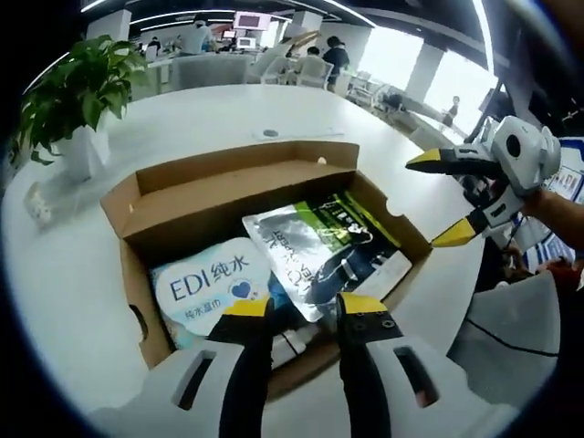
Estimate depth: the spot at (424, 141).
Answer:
180.1 centimetres.
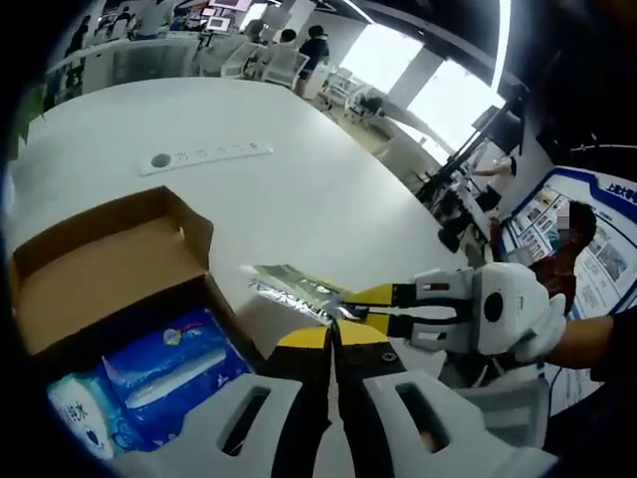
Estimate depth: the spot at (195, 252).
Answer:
15.4 centimetres.
